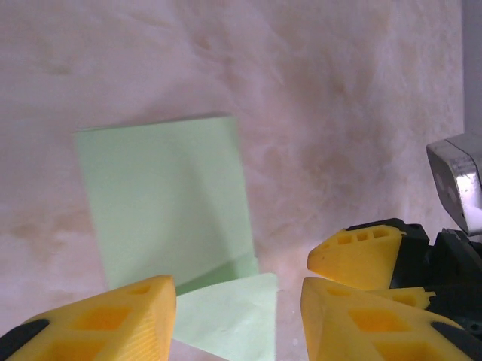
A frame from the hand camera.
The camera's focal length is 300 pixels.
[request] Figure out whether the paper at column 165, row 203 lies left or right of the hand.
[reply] Left
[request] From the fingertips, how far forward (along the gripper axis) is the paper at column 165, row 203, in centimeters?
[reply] 8.1 cm
